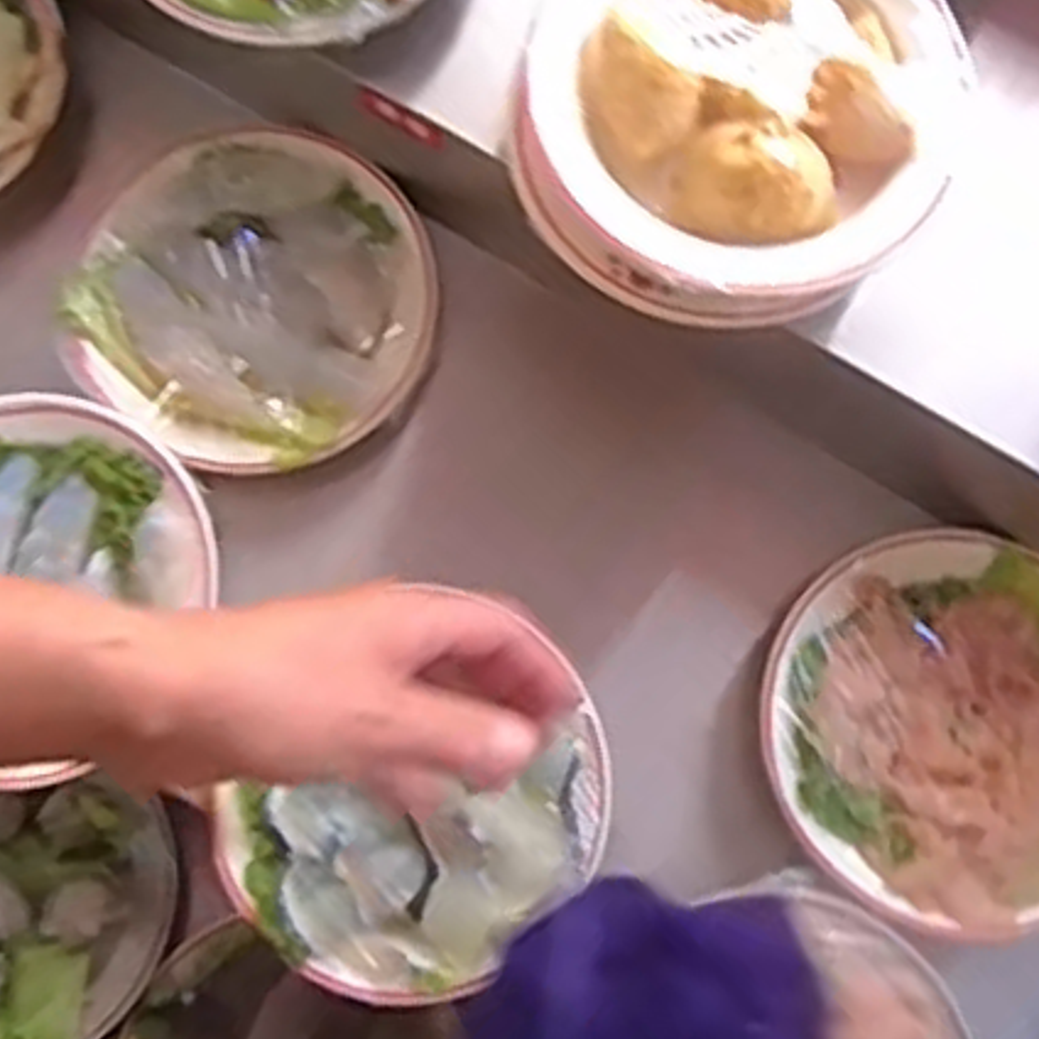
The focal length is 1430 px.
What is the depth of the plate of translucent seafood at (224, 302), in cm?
61.1
